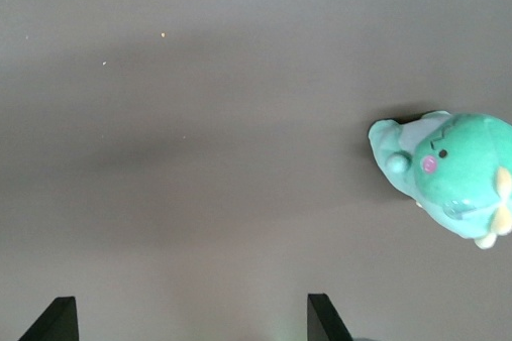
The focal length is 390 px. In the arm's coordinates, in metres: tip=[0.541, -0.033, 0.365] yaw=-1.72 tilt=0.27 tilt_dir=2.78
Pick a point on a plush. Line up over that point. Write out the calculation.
Plush: at (466, 167)
Spot straight below the gripper: (223, 99)
Offset right in the picture ≈ 0.225 m
Offset up in the picture ≈ -0.023 m
Picture right, in the arm's axes = (cos(yaw), sin(yaw)) = (cos(-1.72), sin(-1.72)) = (-0.149, -0.989)
Picture up, in the arm's axes = (-sin(yaw), cos(yaw)) = (0.989, -0.149)
Move = offset right * picture right + offset up * picture up = 0.225 * (-0.149, -0.989) + (-0.023) * (0.989, -0.149) = (-0.056, -0.219) m
New position = tip + move = (0.541, -0.033) + (-0.056, -0.219) = (0.485, -0.252) m
Distance to move = sqrt((-0.056)^2 + (-0.219)^2) = 0.226 m
Already lined up (within 0.02 m)? 0.226 >= 0.02, so no
